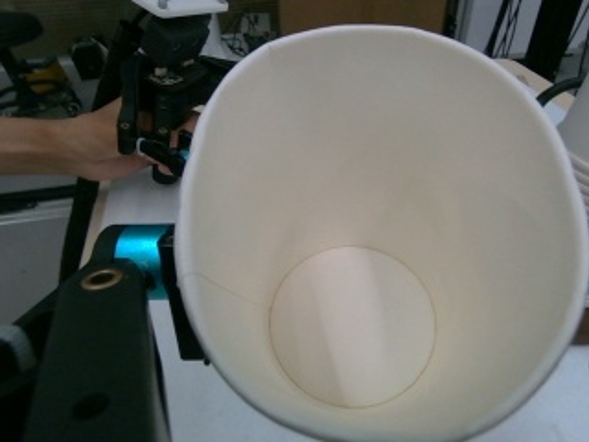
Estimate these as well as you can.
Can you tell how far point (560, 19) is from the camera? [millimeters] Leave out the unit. 1220
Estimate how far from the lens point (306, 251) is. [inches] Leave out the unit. 5.4
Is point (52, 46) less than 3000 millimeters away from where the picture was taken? Yes
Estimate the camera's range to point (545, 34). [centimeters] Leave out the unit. 126.5
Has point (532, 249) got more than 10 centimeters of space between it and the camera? No
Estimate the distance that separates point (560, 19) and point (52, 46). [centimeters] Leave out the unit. 236.4
